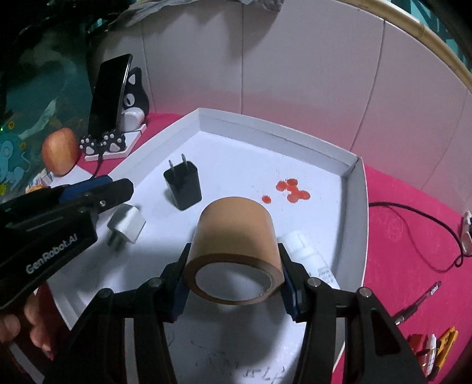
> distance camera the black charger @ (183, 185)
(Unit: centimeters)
~16.0 centimeters
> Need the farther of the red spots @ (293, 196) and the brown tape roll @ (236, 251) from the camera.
the red spots
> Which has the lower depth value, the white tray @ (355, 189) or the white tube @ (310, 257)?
the white tube
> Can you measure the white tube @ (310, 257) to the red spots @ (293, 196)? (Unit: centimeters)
~9.2 centimeters
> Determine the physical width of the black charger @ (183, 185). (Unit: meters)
~0.029 meters
